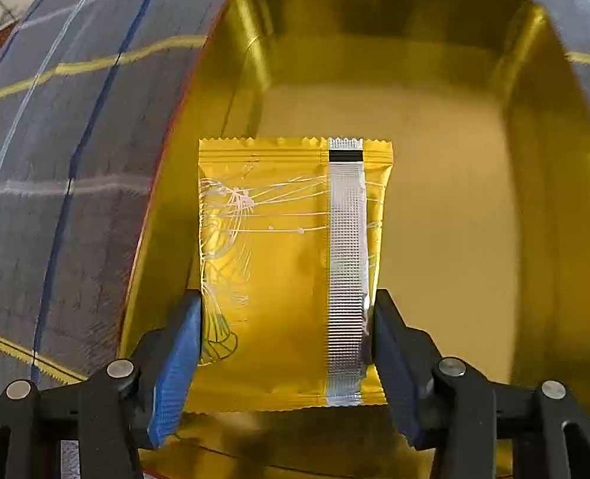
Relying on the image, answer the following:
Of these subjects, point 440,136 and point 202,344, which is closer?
point 202,344

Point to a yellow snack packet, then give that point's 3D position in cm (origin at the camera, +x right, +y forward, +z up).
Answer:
(283, 271), at (-0.4, 11.1, -1.0)

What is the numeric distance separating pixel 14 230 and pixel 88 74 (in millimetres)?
132

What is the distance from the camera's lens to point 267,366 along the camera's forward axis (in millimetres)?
107

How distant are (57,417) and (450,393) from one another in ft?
0.294

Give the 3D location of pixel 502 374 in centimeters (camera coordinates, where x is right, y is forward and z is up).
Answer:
(9.2, 13.5, -6.2)

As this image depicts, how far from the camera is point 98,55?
232mm

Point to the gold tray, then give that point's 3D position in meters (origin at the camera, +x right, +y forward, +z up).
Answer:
(566, 182), at (0.128, 0.134, 0.023)

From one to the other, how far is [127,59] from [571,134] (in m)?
0.283

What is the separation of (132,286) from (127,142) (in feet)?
0.387

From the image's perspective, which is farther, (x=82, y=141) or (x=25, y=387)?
(x=82, y=141)

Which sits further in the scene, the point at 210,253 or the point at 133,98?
the point at 133,98

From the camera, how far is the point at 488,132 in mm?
168

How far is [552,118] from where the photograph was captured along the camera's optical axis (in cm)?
14.5

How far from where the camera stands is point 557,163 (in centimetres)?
14.4

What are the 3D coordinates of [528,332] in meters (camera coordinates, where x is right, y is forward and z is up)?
(0.106, 0.138, -0.045)

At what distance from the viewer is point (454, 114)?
0.173 meters

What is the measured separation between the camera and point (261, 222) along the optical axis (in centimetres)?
11.5

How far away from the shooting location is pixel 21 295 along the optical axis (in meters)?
0.180

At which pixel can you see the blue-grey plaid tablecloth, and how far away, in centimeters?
(64, 135), 21.1 centimeters
